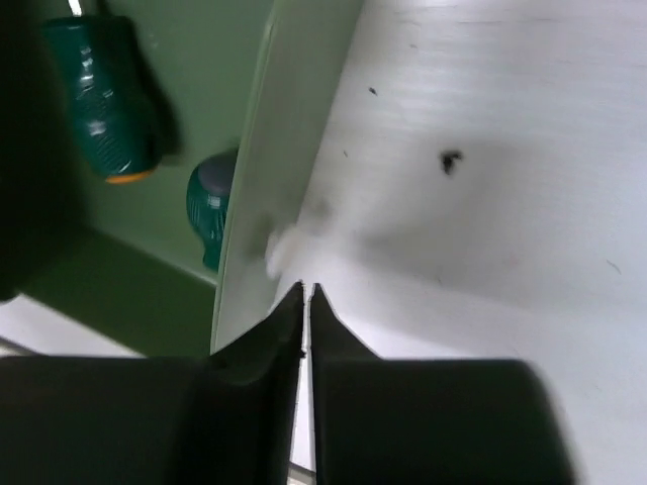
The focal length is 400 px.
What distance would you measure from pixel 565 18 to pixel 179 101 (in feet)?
0.472

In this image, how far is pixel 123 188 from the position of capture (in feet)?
0.731

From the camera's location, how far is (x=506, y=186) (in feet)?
0.453

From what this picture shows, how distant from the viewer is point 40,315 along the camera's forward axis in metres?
0.418

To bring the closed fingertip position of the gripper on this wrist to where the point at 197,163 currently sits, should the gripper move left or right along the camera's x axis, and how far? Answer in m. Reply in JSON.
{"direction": "left", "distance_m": 0.054}

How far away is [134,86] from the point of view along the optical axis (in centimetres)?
16.0

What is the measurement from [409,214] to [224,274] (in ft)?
0.254

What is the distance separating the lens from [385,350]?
8.70 inches

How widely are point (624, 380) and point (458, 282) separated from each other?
0.272 ft

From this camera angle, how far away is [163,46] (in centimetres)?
15.7

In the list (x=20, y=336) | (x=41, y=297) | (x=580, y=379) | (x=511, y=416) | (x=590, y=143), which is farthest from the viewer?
(x=20, y=336)

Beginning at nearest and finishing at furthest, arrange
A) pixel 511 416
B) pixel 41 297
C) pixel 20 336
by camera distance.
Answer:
pixel 511 416
pixel 41 297
pixel 20 336

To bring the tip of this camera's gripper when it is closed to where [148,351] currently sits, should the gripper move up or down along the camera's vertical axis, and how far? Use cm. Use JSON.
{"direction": "down", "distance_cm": 3.7}

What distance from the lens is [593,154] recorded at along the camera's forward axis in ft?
0.398

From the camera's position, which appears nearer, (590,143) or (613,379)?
(590,143)

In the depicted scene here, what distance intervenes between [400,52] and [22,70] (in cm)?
16.9

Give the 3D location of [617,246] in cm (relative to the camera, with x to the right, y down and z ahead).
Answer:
(10.2, -0.1, 13.6)

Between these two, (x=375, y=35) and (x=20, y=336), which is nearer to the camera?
(x=375, y=35)

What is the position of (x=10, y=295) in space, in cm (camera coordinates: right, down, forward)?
(-16.1, 2.4, 20.1)

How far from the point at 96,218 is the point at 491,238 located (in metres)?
0.224

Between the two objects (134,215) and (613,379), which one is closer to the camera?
(613,379)

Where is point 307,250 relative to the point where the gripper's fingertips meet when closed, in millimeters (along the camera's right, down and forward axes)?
(-2, -16, 47)

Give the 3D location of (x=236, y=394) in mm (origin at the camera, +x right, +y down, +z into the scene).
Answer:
(-10, 16, 44)

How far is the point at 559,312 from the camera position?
0.529 ft

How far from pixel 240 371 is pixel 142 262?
0.197 metres

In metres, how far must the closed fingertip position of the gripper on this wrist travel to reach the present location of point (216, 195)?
0.051

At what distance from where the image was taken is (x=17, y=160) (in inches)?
7.69
